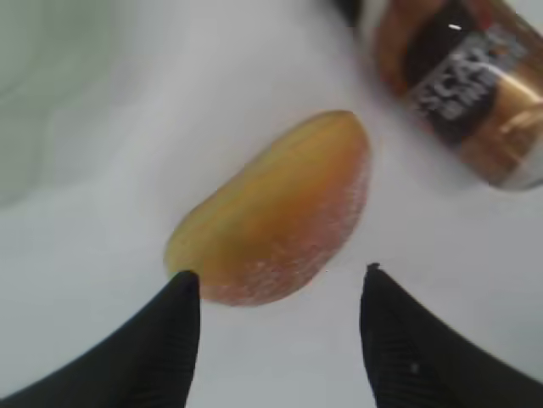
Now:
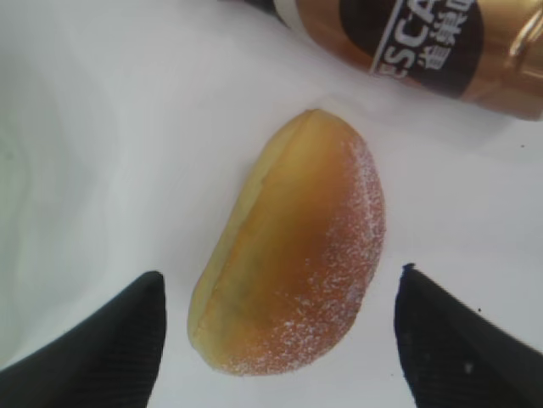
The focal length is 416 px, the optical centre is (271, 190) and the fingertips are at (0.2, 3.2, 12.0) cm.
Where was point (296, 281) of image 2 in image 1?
[280, 233]
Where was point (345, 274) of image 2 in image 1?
[319, 242]
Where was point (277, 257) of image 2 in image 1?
[274, 208]
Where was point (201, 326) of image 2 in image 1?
[185, 244]
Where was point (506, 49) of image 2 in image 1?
[499, 126]
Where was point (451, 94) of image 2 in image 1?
[448, 144]
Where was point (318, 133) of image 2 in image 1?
[345, 130]
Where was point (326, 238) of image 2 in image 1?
[317, 209]
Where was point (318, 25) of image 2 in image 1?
[382, 50]
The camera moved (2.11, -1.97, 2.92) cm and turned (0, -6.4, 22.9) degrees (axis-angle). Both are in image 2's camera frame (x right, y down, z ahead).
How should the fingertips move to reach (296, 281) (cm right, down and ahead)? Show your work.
Same point in image 1: (280, 233)
Lens distortion: small
With the camera's turn undone = (280, 233) rotated by (0, 6.4, -22.9) degrees = (342, 217)
Parallax in y = 217 - 281 = -64 px
Pixels from centre = 217 - 190 = 27 px
Depth = (focal length * move down - pixels from centre * move ahead) / parallax = (416 * (-1.97) - 27 * 2.92) / (-64) = (-819.52 - 78.84) / (-64) = -898.36 / (-64) = 14.0 cm
Right of the camera = (x - centre x) * depth / focal length = (296 - 271) * 14.0 / 416 = 0.8 cm
Down from the camera = (y - centre y) * depth / focal length = (281 - 190) * 14.0 / 416 = 3.1 cm
From the fingertips = (right, down, depth) - fingertips = (0.8, 3.1, 14.0) - (0.2, 3.2, 12.0) = (0.6, -0.1, 2.0) cm
Between the fingers? no
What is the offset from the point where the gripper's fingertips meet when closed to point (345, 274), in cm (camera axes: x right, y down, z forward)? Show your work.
Same point in image 1: (319, 242)
Lens distortion: small
With the camera's turn undone = (319, 242) rotated by (0, 6.4, -22.9) degrees = (383, 211)
Parallax in y = 211 - 274 = -63 px
Pixels from centre = 211 - 190 = 21 px
Depth = (focal length * move down - pixels from centre * move ahead) / parallax = (416 * (-1.97) - 21 * 2.92) / (-63) = (-819.52 - 61.32) / (-63) = -880.84 / (-63) = 14.0 cm
Right of the camera = (x - centre x) * depth / focal length = (345 - 271) * 14.0 / 416 = 2.5 cm
Down from the camera = (y - centre y) * depth / focal length = (274 - 190) * 14.0 / 416 = 2.8 cm
From the fingertips = (right, down, depth) - fingertips = (2.5, 2.8, 14.0) - (0.2, 3.2, 12.0) = (2.3, -0.4, 2.0) cm
Between the fingers? no
